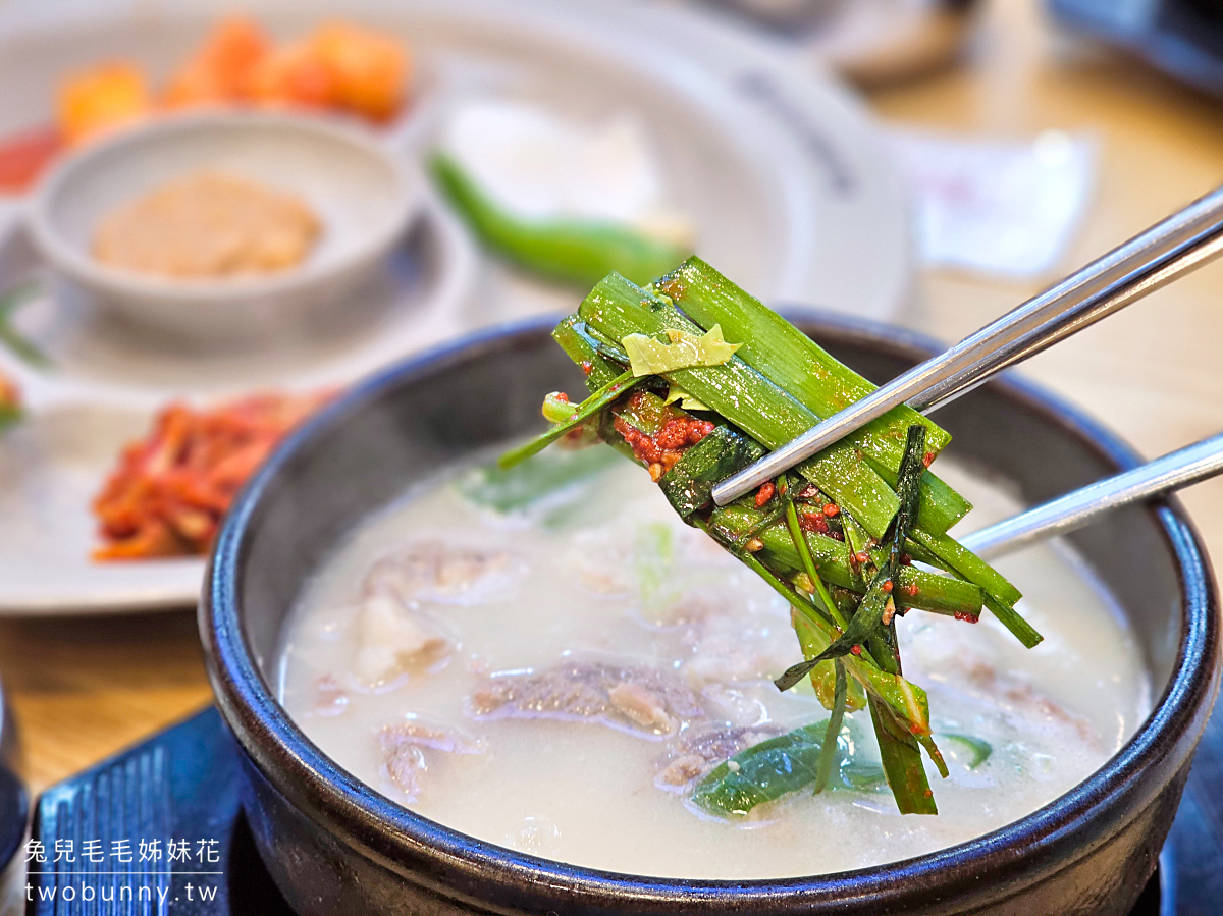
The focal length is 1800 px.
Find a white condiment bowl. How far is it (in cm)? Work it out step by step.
Position in the image: (258, 156)
Edge pixels: (31, 229), (423, 200)
Apparent size = sqrt((423 - 31)^2 + (229 - 200)^2) = 393 px
Physical size ≈ 9.4 cm
Depth = focal length * physical size / apparent size = 1800 * 9.4 / 393 = 43.1 cm
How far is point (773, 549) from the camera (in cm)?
19.4
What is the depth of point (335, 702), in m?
0.23
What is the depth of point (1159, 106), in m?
0.48
